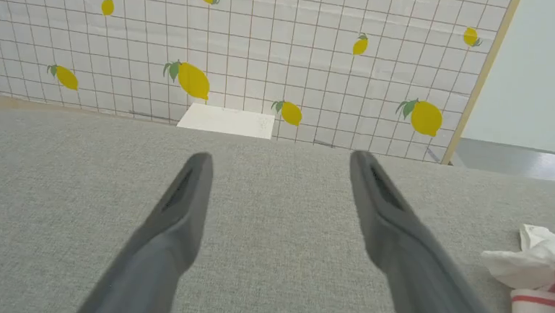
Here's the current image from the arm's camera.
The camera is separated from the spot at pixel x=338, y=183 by 34.2 centimetres.
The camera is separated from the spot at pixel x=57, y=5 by 81.0 centimetres.
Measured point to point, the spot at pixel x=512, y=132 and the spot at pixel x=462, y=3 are 55.1 centimetres apart.
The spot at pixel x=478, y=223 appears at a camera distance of 31.5 centimetres.
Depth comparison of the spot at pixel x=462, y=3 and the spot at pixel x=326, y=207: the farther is the spot at pixel x=462, y=3.
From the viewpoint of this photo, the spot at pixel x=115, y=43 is 85.4 centimetres away.
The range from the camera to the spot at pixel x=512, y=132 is 110.9 centimetres.
